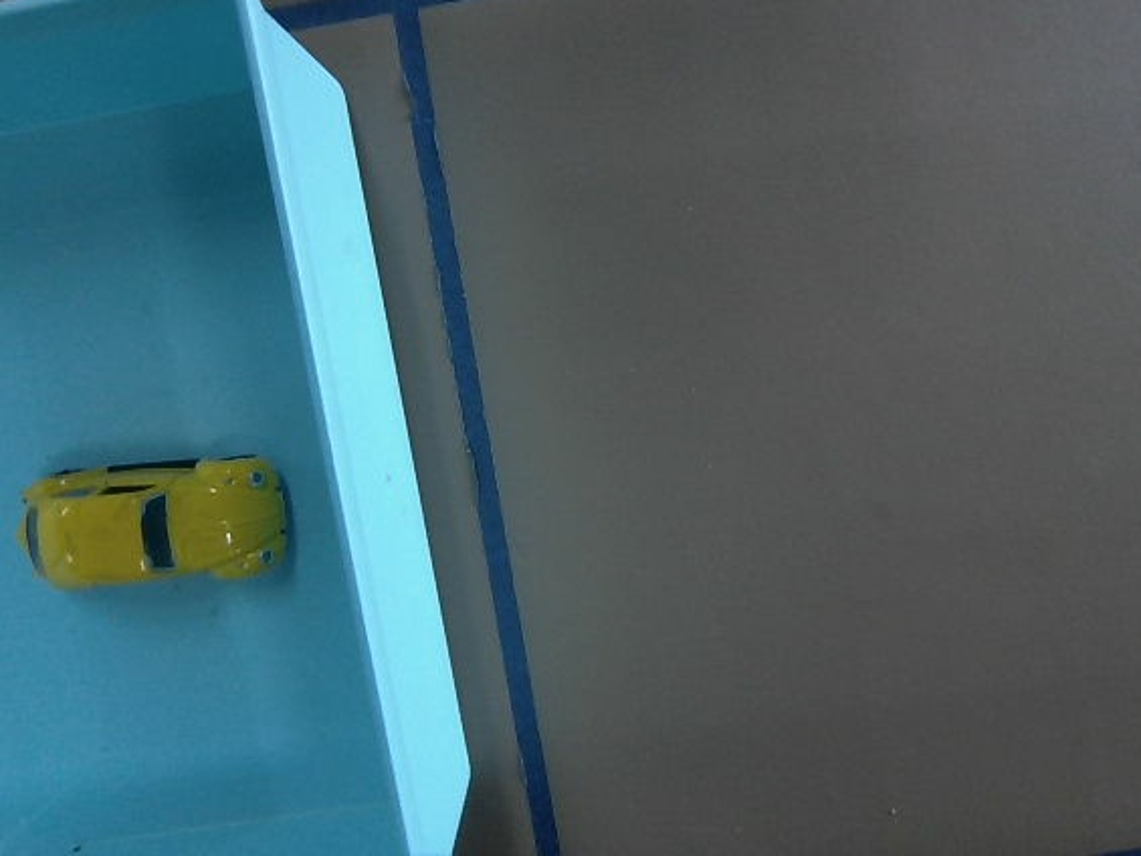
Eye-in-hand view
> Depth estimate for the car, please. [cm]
35.6 centimetres
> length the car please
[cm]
10.3 centimetres
